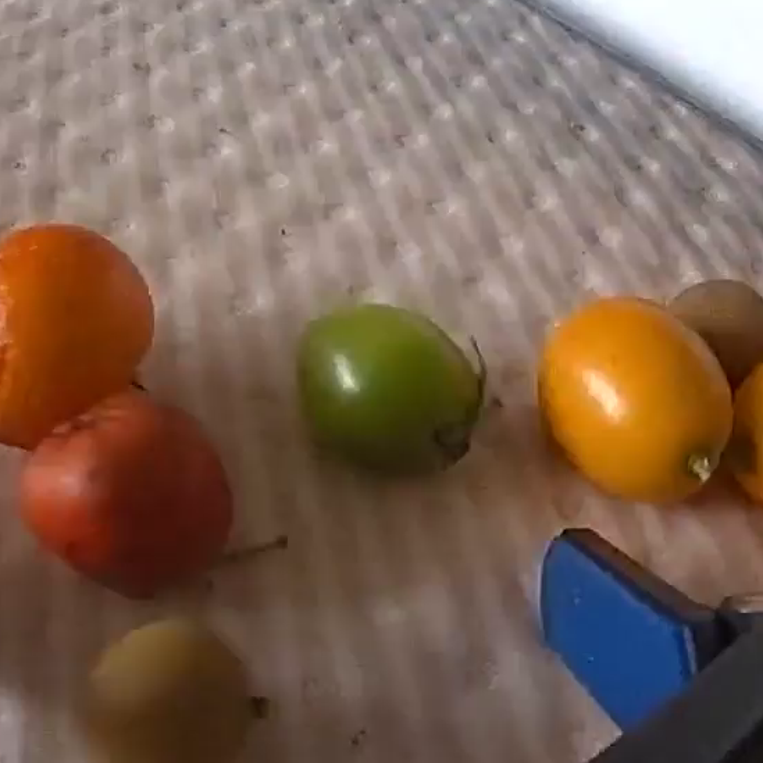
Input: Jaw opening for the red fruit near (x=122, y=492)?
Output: Roughly 2.9 cm
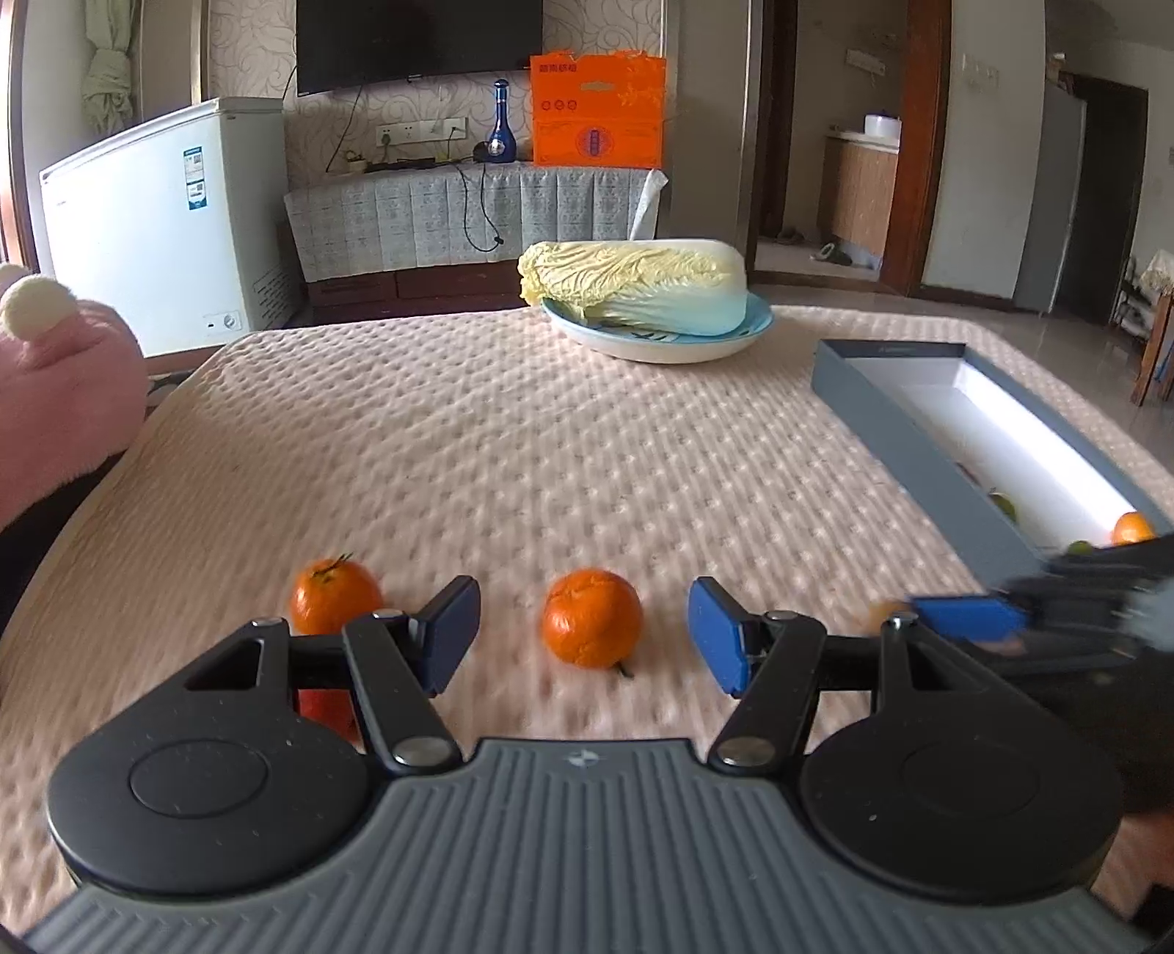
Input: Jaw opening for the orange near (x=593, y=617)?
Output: Roughly 3.8 cm
